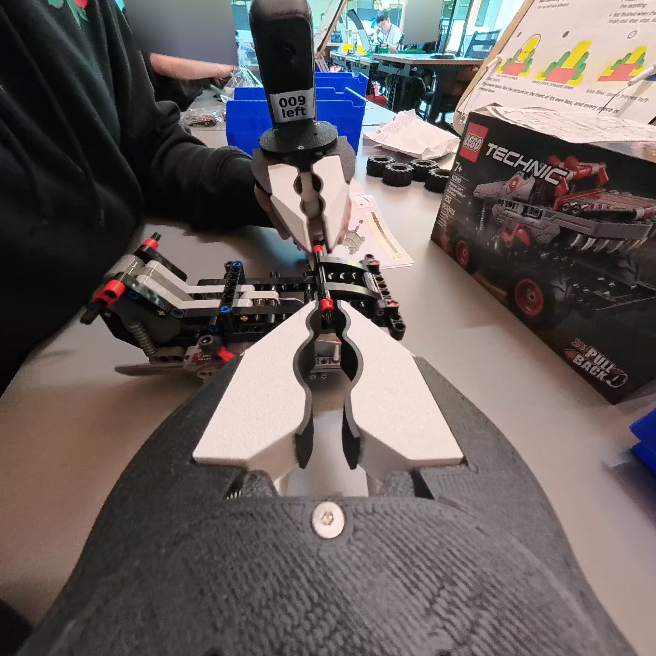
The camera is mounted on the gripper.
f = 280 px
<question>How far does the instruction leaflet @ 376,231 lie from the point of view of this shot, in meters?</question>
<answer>Measured from the camera, the instruction leaflet @ 376,231 is 0.388 m away.</answer>
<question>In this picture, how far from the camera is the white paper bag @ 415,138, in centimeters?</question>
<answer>Relative to the camera, the white paper bag @ 415,138 sits at a depth of 59.9 cm.</answer>
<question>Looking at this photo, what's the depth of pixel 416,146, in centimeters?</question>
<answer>Looking through the camera, pixel 416,146 is about 58.5 cm away.</answer>
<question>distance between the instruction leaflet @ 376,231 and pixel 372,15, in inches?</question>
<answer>Pixel 372,15 lies at a distance from the instruction leaflet @ 376,231 of about 228.5 in.</answer>
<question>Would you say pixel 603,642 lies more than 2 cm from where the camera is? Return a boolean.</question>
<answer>True</answer>
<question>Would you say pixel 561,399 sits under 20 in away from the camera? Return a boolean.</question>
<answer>True</answer>
